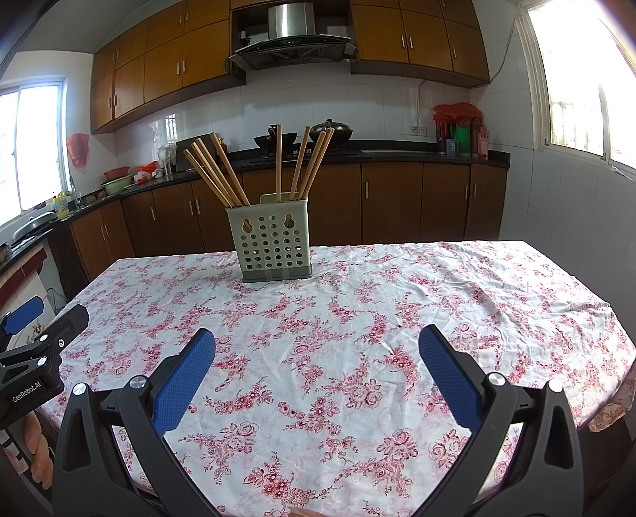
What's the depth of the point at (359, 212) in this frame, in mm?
The point at (359, 212) sits about 1530 mm away.
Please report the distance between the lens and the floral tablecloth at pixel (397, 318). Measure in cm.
31.8 cm, roughly.
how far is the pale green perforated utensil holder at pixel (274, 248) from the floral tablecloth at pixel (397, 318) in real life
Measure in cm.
My estimate is 22.3 cm.
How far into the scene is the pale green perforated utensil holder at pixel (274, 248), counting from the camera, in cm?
Maybe 40.3 cm.
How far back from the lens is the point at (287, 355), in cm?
I'd estimate 27.3 cm.
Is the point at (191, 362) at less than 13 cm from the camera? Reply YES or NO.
YES.
